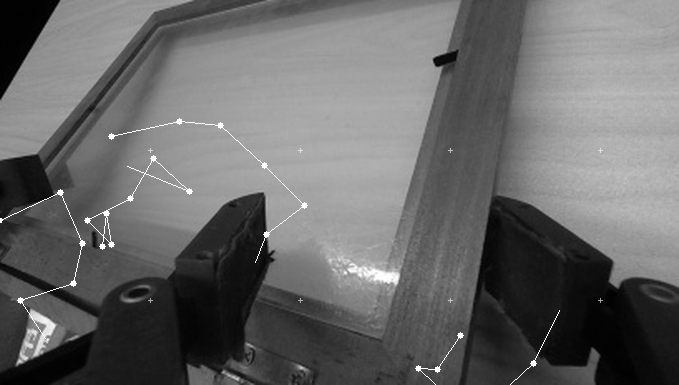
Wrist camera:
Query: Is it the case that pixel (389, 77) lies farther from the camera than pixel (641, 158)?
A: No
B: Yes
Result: B: Yes
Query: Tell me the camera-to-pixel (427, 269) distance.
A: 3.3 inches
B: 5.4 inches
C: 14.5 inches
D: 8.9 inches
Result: A: 3.3 inches
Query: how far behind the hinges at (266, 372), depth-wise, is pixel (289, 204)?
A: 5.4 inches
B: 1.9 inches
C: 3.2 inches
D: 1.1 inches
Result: C: 3.2 inches
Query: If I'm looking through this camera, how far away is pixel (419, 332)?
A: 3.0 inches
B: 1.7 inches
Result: A: 3.0 inches
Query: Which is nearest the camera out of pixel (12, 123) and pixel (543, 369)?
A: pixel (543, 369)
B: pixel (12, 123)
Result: A: pixel (543, 369)
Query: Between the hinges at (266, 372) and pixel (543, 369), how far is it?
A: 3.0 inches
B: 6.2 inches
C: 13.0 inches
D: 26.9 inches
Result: A: 3.0 inches
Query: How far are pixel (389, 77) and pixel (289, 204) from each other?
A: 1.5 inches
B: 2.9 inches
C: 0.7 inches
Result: B: 2.9 inches
